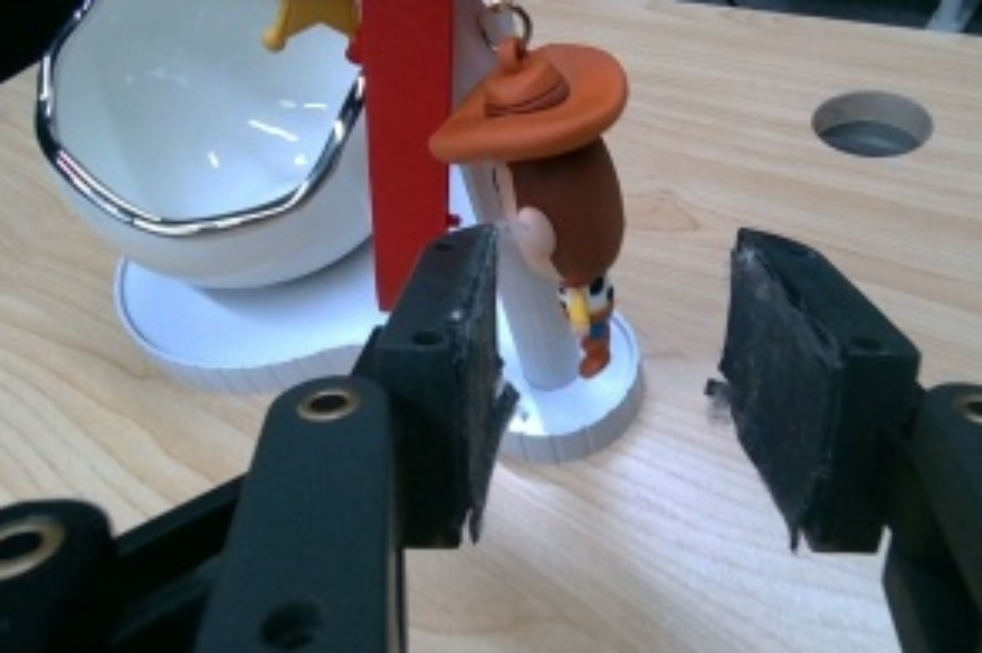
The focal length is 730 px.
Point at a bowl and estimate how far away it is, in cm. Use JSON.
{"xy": [202, 142], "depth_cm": 30.3}
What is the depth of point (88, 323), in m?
0.315
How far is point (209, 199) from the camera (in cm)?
29.6
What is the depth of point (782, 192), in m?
0.299
